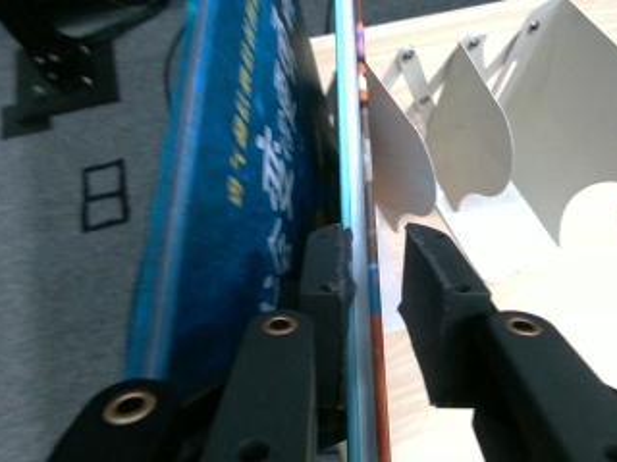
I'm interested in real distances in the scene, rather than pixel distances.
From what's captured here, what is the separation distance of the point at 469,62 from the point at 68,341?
106.7cm

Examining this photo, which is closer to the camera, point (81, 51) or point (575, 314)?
point (575, 314)

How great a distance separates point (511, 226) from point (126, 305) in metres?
0.937

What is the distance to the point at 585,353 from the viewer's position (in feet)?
1.114

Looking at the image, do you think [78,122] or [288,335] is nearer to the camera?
[288,335]

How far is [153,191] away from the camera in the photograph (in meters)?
1.187

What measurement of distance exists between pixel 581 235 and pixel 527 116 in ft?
0.427

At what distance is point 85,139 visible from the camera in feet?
4.185

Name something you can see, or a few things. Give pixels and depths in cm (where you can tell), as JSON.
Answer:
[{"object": "blue book", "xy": [240, 174]}, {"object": "white metal book rack", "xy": [585, 116], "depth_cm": 29.6}]

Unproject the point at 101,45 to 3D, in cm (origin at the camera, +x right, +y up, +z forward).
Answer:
(-69.0, 62.3, 144.6)

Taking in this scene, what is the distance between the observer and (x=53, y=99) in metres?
1.350

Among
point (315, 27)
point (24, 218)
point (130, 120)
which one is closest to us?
point (24, 218)

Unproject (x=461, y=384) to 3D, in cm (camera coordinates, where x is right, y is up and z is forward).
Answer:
(3.0, -3.0, 7.9)

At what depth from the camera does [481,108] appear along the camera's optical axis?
0.946ft

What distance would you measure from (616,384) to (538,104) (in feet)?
0.796

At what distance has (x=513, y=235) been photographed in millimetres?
385

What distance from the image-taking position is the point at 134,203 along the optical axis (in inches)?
46.19

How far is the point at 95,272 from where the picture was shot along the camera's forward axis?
1.090 m
